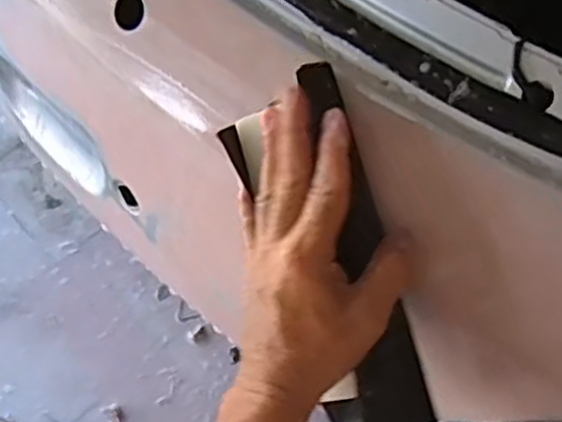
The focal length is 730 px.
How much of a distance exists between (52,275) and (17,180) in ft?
0.85

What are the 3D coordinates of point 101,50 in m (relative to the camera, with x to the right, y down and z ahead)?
(-0.132, -0.117, 0.551)

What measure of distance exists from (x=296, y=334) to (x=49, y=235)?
126.5 cm

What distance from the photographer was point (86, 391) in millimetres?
1476

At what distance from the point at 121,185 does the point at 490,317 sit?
0.34 m

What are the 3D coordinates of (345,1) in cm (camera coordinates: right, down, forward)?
(4.0, -12.9, 47.0)

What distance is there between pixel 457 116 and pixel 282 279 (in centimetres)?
14.8

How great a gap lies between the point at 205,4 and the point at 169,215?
191mm

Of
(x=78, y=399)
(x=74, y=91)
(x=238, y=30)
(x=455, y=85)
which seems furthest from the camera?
(x=78, y=399)

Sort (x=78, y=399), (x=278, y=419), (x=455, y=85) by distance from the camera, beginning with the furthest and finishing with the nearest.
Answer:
(x=78, y=399) > (x=455, y=85) > (x=278, y=419)

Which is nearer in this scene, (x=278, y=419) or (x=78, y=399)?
(x=278, y=419)

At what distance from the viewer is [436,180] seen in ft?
1.50

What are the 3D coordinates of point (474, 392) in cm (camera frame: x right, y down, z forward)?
(13.3, 12.5, 50.1)

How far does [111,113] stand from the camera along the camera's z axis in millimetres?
593

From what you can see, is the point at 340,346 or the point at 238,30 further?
the point at 238,30

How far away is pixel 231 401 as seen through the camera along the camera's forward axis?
0.43m

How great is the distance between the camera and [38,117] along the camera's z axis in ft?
2.42

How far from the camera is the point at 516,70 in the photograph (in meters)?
0.43

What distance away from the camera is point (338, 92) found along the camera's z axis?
18.04 inches

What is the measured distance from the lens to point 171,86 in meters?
0.53

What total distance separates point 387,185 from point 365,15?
4.15 inches

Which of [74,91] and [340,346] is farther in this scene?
[74,91]

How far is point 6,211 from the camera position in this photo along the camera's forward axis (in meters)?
1.61
